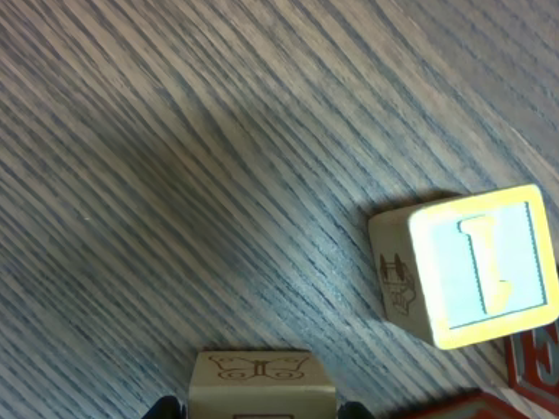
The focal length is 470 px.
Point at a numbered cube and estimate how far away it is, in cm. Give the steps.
Location: (461, 247)
Edge pixels: (381, 287), (553, 253)
Span in pixels = √((553 - 381)² + (287 - 253)²) = 175 px
Real span ≈ 3.8 cm
Depth = focal length · real span / span in pixels = 470 · 3.8 / 175 = 10.2 cm
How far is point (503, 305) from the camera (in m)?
0.097
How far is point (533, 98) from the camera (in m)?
0.128
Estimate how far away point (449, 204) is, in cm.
9.6
